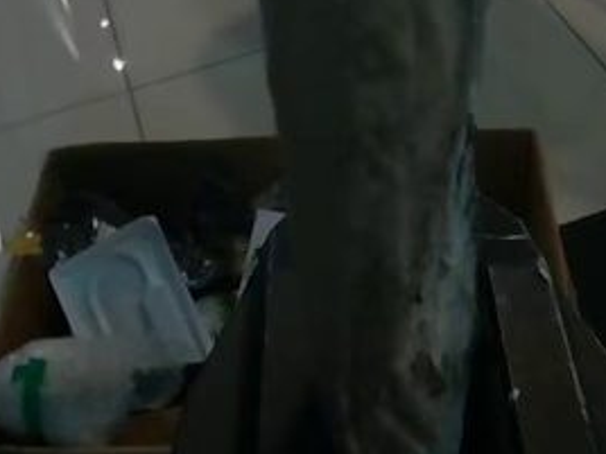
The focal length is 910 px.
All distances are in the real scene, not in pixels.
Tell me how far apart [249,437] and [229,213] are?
0.691 metres

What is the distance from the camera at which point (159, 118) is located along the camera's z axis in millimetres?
1009

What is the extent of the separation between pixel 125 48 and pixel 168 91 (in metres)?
0.104

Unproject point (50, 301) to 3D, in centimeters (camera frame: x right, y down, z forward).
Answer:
(-20.2, 5.8, 72.5)

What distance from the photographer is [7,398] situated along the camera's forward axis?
61.0 centimetres

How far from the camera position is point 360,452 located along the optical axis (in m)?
0.066

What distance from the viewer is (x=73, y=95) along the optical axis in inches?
41.37

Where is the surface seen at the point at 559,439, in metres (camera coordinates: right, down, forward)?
(0.019, 0.015, 0.067)

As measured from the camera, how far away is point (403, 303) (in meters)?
0.061

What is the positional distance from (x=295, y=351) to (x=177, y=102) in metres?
0.972

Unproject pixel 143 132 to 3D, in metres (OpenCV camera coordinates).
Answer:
(-0.180, -0.108, 0.999)

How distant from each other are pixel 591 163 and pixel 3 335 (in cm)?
59.0

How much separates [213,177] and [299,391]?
711mm

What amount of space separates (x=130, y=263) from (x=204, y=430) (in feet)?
2.087

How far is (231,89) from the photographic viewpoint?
102.3 centimetres

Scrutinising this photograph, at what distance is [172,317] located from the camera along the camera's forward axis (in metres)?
0.678

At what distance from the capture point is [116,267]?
0.695 meters

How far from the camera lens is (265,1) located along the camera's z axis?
0.200 feet
